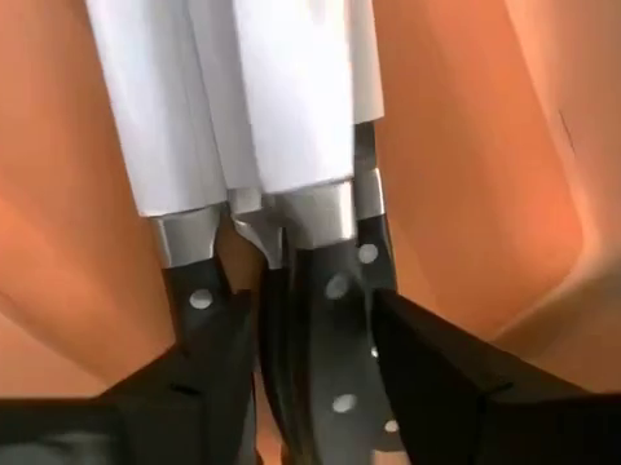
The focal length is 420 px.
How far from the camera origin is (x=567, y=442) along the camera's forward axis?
4.7 centimetres

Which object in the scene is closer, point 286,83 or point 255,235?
point 286,83

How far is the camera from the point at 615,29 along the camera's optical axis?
0.117 metres

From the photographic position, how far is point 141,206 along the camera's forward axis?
0.323 ft

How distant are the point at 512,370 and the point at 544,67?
0.101 m

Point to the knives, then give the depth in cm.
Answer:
[272,168], 7.8 cm

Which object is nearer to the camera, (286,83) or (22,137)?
(286,83)

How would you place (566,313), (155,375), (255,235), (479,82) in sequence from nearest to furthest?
(155,375) → (255,235) → (479,82) → (566,313)

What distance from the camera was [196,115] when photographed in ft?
0.306

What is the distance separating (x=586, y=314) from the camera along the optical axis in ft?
0.546

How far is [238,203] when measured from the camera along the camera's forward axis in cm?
10.0

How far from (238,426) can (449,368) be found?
0.042 meters

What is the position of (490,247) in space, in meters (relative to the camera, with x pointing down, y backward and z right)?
(0.005, -0.156, 0.065)

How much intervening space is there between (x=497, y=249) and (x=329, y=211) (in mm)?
95

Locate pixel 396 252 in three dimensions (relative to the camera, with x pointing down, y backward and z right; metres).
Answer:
(0.007, -0.146, 0.029)

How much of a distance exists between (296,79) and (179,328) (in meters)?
0.070

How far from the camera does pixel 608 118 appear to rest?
5.19 inches

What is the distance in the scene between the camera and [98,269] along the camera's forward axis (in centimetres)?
11.6
